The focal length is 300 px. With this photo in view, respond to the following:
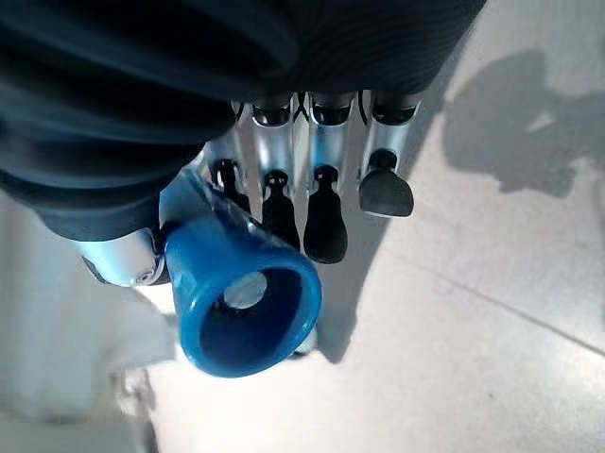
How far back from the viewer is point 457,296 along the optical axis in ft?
1.495

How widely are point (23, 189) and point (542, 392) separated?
530mm

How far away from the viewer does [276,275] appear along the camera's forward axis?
91 millimetres

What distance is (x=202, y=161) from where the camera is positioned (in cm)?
13.1

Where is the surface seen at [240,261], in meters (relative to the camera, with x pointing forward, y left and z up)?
(0.075, 0.012, -0.005)

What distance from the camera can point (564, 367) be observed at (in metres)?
0.359

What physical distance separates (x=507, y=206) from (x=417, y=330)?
234 mm

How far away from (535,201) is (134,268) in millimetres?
484

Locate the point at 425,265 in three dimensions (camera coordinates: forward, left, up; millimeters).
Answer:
(495, -229, -40)

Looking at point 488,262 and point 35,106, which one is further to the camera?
point 488,262

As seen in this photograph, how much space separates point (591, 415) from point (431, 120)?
45.6 centimetres

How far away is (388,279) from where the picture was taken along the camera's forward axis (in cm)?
54.5

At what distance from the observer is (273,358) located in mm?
93

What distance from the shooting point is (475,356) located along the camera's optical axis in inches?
17.06

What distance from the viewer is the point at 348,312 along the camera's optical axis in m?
0.611

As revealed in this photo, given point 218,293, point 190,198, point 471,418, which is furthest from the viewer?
point 471,418

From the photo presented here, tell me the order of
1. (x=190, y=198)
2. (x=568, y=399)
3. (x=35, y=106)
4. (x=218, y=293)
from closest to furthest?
1. (x=35, y=106)
2. (x=218, y=293)
3. (x=190, y=198)
4. (x=568, y=399)

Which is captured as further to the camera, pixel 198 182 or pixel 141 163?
pixel 198 182

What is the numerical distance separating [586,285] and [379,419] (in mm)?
385

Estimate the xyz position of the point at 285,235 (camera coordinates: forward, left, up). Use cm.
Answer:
(13.2, 0.1, 0.3)

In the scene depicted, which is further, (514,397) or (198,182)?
(514,397)

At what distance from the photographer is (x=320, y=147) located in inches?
5.91
